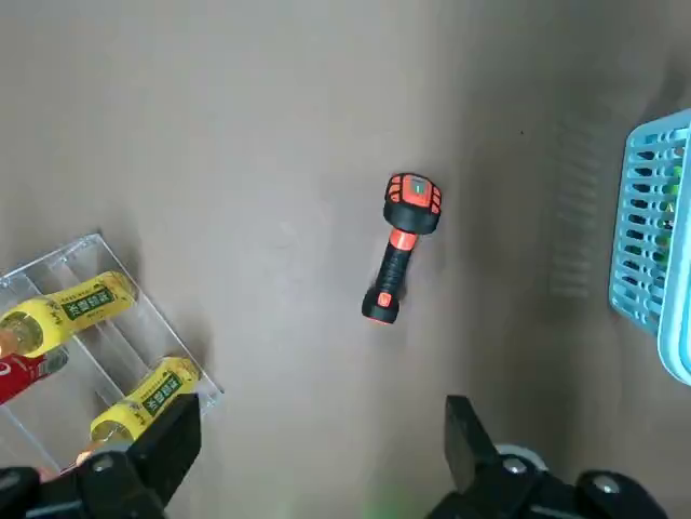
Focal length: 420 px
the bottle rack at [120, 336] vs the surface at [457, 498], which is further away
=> bottle rack at [120, 336]
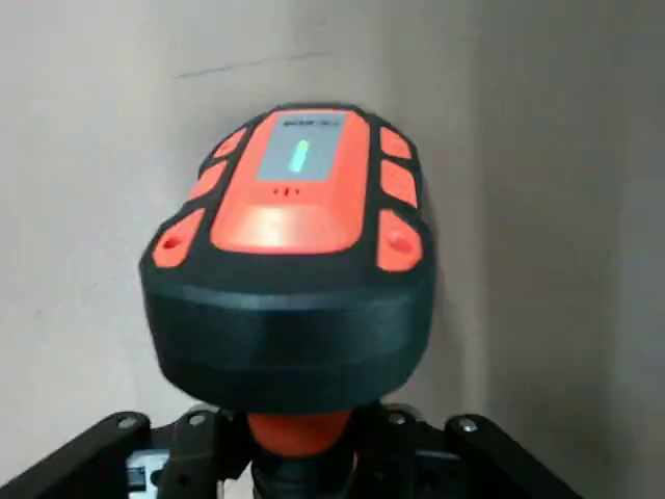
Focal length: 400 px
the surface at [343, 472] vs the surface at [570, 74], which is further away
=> surface at [570, 74]
